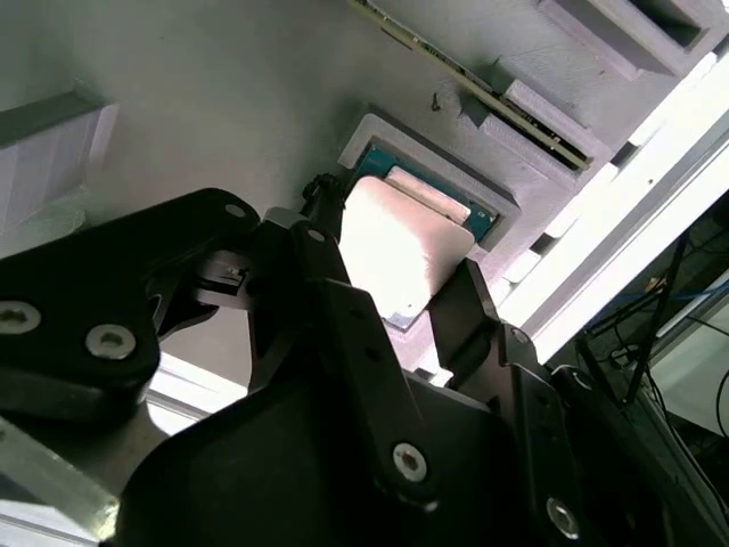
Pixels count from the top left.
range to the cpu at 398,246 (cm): 14.6
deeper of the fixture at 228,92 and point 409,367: point 409,367
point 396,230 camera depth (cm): 14.3
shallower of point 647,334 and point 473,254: point 473,254
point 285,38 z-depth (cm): 12.9
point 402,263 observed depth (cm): 14.9
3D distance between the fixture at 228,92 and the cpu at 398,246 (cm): 7.1
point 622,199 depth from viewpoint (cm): 15.8
